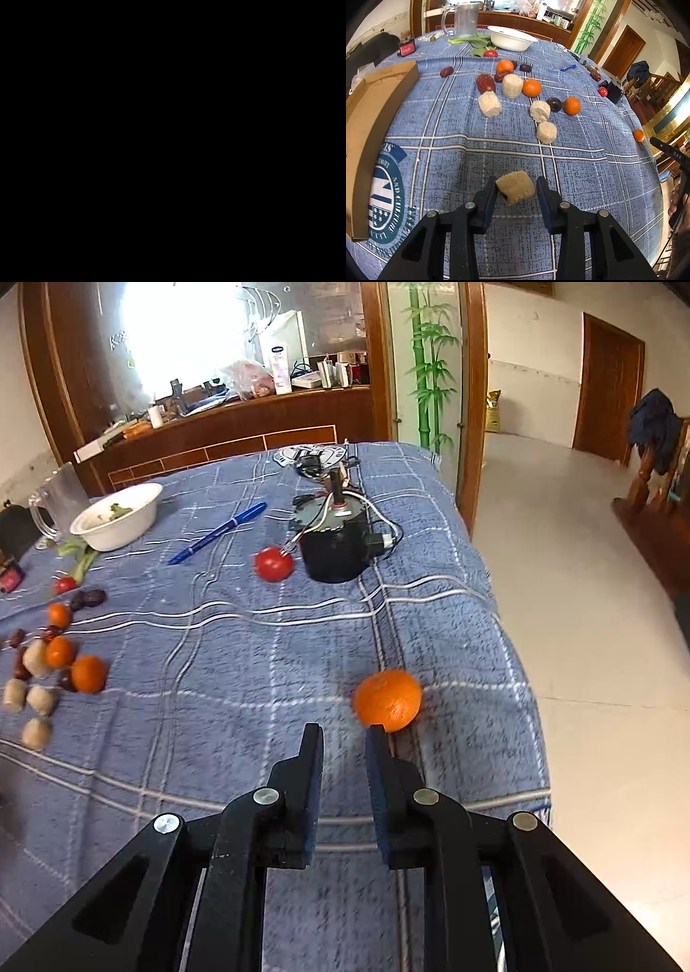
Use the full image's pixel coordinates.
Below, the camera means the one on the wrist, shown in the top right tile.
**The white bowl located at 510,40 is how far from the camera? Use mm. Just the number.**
267

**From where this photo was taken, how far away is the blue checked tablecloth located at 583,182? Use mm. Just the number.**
154

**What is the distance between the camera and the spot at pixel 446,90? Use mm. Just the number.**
185

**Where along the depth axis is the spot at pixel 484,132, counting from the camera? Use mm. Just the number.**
161

